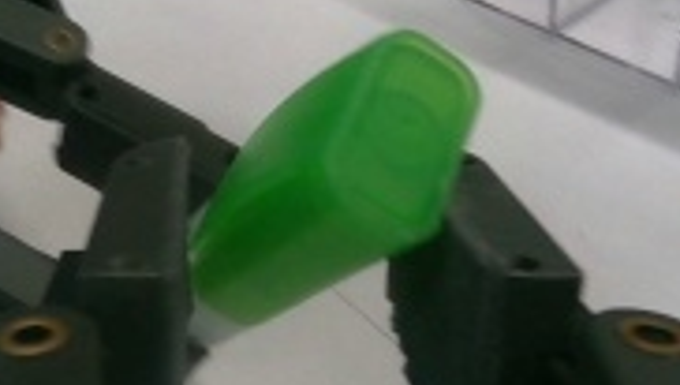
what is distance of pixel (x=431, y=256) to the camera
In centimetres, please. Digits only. 8.9
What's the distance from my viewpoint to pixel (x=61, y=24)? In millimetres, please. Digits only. 135
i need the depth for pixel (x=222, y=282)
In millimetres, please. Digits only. 93
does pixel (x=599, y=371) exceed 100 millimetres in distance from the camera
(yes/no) No.
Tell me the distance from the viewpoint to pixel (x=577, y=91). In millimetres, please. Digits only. 244
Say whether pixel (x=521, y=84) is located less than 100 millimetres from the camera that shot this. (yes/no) No.
